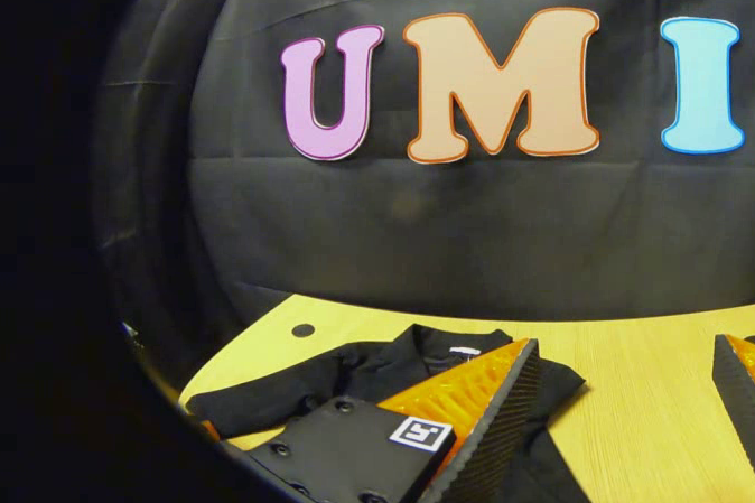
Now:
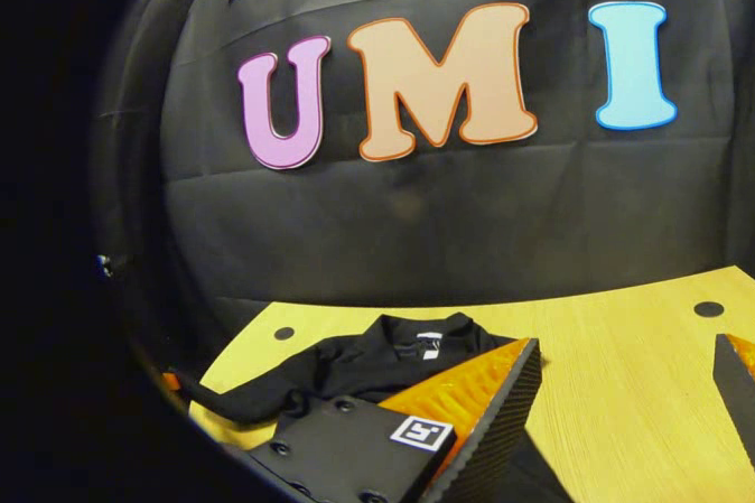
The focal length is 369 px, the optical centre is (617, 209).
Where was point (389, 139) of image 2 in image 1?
[440, 141]
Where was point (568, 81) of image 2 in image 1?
[635, 97]
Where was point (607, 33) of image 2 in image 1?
[679, 49]
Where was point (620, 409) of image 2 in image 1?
[665, 448]
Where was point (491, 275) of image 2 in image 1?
[535, 291]
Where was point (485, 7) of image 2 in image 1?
[553, 10]
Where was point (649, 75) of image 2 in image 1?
[719, 98]
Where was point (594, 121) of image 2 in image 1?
[659, 141]
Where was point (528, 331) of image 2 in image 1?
[567, 349]
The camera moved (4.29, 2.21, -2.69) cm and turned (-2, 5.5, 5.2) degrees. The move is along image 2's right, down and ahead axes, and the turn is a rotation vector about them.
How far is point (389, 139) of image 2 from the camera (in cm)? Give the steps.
In image 1: (440, 141)
Lens distortion: too large to triangulate
Estimated depth ~ 57.1 cm
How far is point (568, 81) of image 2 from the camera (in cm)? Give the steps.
In image 1: (635, 97)
Lens distortion: too large to triangulate
Estimated depth ~ 63.7 cm
